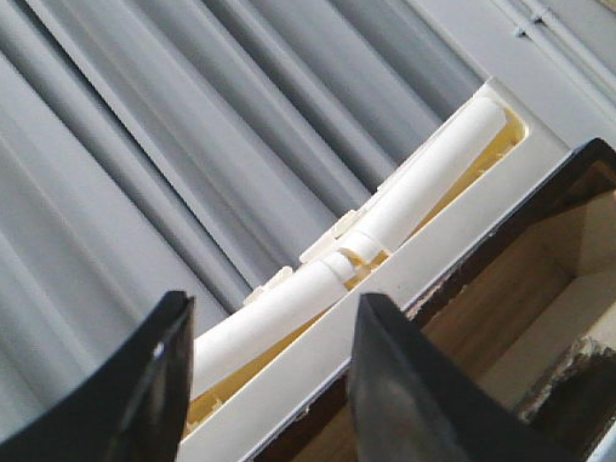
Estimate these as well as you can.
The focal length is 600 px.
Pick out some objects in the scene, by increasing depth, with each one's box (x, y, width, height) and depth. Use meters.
- white pipe: [192, 252, 163, 147], 0.325 m
- white pipe: [338, 97, 169, 167], 0.358 m
- white roll: [192, 97, 315, 302], 0.360 m

